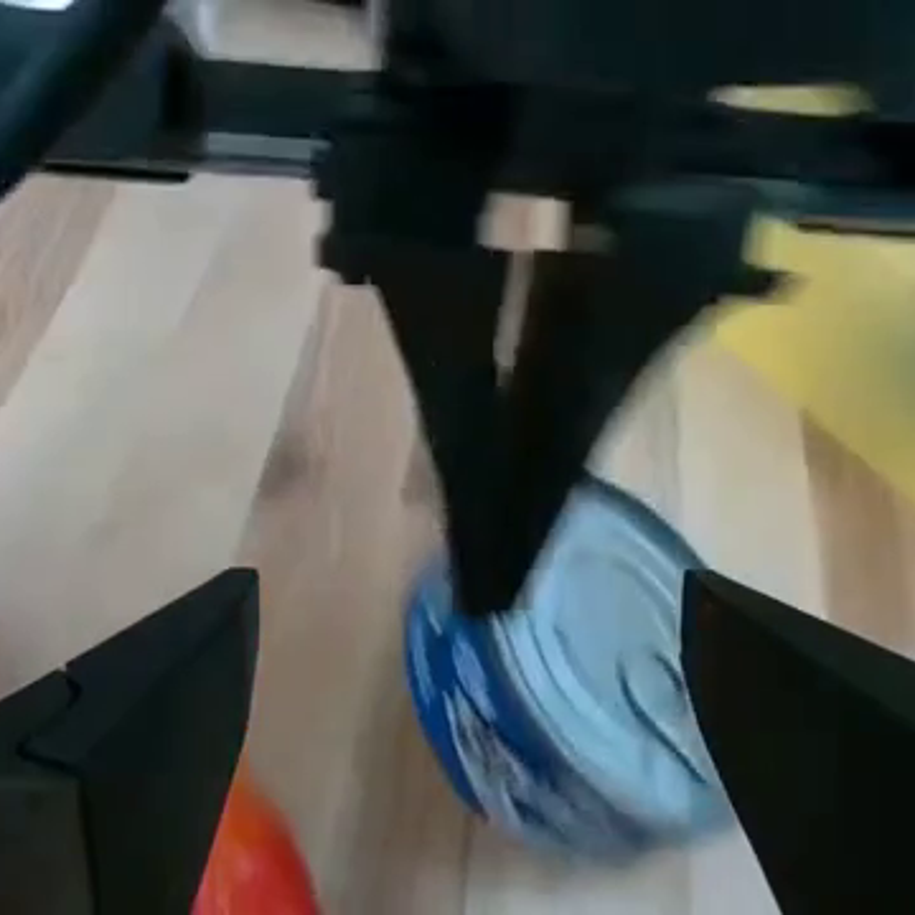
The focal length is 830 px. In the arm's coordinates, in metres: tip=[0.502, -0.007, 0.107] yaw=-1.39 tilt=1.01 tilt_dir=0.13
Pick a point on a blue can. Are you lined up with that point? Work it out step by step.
Blue can: pixel (557, 667)
Where the gripper would land, going straight down: (396, 824)
Gap right in the picture ≈ 0.029 m
Gap up in the picture ≈ 0.018 m
Picture right, in the arm's axes = (cos(yaw), sin(yaw)) = (cos(-1.39), sin(-1.39)) = (0.180, -0.984)
Picture up, in the arm's axes = (-sin(yaw), cos(yaw)) = (0.984, 0.180)
Move = gap right * picture right + gap up * picture up = 0.029 * (0.180, -0.984) + 0.018 * (0.984, 0.180) = (0.023, -0.025) m
Target = tip + move = (0.502, -0.007) + (0.023, -0.025) = (0.525, -0.032) m
Length of the move = sqrt(0.023^2 + (-0.025)^2) = 0.034 m
Lined up (within 0.02 m)? 0.034 >= 0.02, so no
